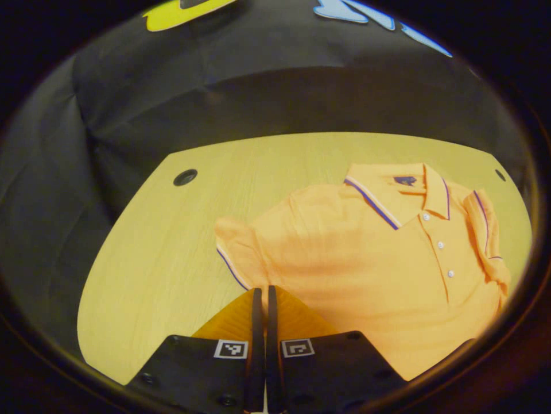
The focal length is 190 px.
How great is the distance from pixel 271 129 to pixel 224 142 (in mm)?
135

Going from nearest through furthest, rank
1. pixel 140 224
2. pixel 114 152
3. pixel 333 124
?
pixel 140 224 < pixel 333 124 < pixel 114 152

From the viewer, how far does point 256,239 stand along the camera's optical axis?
7.81 inches

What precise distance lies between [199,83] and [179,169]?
248 mm

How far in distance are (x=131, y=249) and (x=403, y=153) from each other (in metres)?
0.567

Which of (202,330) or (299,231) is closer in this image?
(202,330)

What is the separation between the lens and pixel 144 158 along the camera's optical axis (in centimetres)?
51.7

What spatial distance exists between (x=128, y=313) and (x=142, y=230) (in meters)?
0.172

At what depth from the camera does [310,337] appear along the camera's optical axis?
0.213 feet

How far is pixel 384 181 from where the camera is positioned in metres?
0.235

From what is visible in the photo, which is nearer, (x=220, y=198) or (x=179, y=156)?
(x=220, y=198)

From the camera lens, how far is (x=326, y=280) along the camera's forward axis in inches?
6.40

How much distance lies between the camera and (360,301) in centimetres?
14.0

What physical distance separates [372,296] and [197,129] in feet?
1.741

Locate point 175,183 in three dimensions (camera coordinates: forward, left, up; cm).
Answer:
(35.1, 21.5, 5.8)

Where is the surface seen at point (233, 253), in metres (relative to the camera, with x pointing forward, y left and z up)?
(0.157, 0.038, -0.048)

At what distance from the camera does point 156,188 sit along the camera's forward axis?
0.353m

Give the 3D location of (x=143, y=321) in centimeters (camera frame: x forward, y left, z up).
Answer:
(14.4, 16.7, -16.8)

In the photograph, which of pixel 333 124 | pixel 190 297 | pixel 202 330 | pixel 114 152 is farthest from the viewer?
pixel 114 152

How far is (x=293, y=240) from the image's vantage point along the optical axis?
0.650 ft

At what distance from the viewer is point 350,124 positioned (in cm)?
37.1

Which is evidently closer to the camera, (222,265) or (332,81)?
(222,265)

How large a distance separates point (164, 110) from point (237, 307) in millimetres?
535
